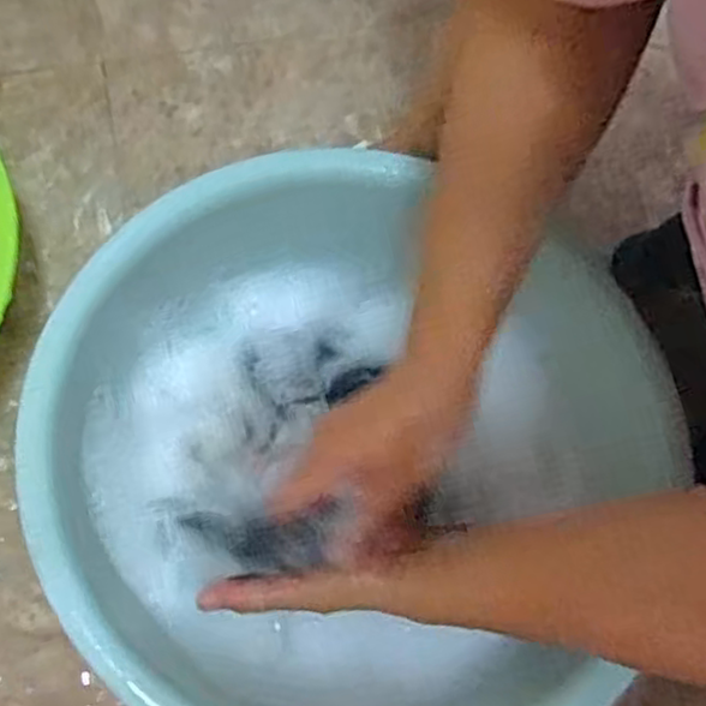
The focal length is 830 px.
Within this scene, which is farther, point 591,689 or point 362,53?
point 362,53

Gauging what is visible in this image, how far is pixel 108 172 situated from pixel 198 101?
107 millimetres

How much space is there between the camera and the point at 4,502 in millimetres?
556

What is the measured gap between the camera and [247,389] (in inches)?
22.98

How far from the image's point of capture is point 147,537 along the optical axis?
0.520 metres

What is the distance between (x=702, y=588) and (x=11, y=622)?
41.3 cm

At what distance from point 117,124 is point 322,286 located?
23.8 centimetres

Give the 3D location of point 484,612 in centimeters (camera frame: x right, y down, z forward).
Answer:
(6.3, 13.3, 43.9)

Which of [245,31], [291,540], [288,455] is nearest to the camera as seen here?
[291,540]

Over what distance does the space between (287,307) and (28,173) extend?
0.250m

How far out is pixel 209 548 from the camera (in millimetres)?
514

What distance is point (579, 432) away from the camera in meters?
0.592

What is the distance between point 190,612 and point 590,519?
254 mm

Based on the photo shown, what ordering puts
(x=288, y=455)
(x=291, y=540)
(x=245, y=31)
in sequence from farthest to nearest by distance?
(x=245, y=31), (x=288, y=455), (x=291, y=540)

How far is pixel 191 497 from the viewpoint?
0.544 meters

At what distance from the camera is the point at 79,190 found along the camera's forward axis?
2.133ft

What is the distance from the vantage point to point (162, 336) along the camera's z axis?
1.883ft

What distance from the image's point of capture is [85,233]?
0.641 metres

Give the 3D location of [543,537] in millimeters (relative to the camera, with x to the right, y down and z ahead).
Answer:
(89, 91, 430)

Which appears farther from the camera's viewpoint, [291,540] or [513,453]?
[513,453]

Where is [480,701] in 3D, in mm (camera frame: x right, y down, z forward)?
(68, 198, 485)

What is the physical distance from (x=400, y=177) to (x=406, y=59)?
0.231m
